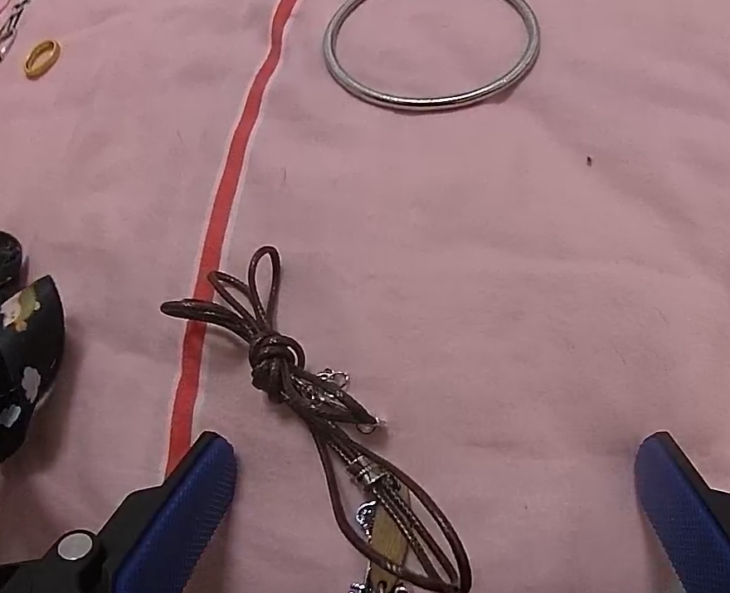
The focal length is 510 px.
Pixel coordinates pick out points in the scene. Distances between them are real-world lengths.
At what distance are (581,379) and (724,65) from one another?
0.428ft

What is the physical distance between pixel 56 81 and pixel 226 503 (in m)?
0.197

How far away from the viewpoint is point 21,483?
12.0cm

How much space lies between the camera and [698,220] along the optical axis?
11.5 cm

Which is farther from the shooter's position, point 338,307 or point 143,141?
point 143,141

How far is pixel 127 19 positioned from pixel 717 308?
0.255 m

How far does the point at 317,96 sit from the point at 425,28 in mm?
45

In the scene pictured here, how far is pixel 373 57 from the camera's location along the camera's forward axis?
0.153m

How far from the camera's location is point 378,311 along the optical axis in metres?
0.120

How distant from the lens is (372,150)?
13.8cm

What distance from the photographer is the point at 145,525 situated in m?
0.078

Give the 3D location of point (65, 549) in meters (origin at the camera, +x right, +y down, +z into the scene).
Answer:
(-0.053, 0.042, 0.068)

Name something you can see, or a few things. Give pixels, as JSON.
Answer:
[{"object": "silver bangle", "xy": [432, 40]}, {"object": "brown cord necklace", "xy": [341, 434]}]

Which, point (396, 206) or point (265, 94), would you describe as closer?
point (396, 206)

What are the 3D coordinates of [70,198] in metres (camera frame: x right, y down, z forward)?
(-0.103, -0.034, 0.154)

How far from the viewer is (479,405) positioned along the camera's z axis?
0.108m

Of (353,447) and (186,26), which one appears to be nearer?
(353,447)

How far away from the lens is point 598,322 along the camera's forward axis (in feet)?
0.362
